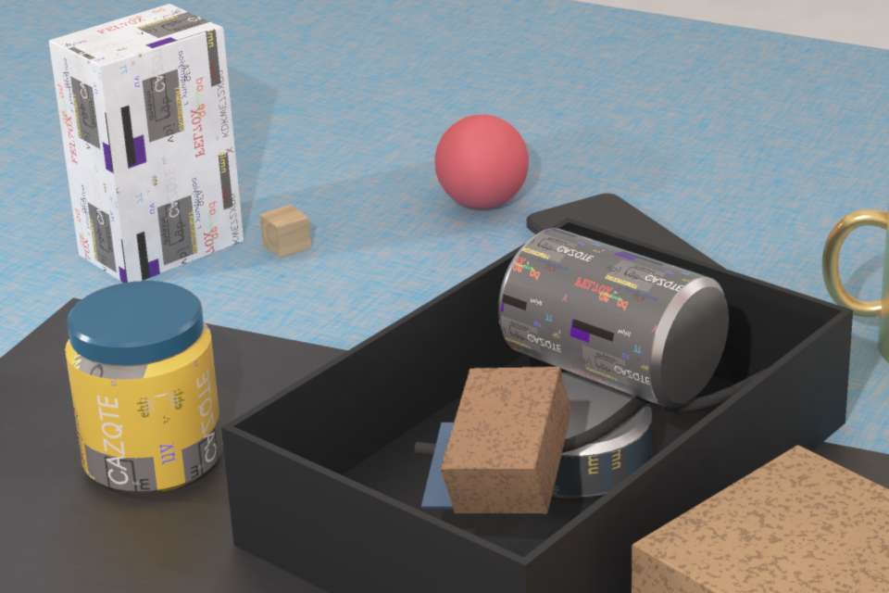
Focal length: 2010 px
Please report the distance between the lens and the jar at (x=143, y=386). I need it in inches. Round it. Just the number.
43
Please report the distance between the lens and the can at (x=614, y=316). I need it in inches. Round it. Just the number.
42
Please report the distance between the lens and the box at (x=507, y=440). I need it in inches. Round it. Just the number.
39
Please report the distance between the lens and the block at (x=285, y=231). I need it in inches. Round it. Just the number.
54
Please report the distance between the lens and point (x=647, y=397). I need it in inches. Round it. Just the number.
43
